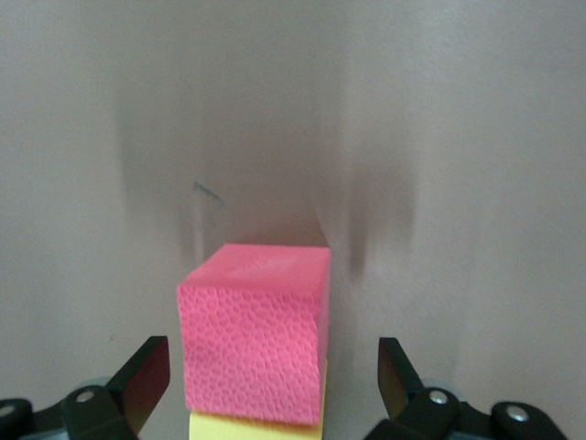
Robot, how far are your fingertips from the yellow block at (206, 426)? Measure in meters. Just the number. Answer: 0.041
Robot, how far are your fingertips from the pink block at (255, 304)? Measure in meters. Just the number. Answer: 0.039
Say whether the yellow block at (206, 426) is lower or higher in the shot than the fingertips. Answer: lower
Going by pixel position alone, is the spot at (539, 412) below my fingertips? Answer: yes
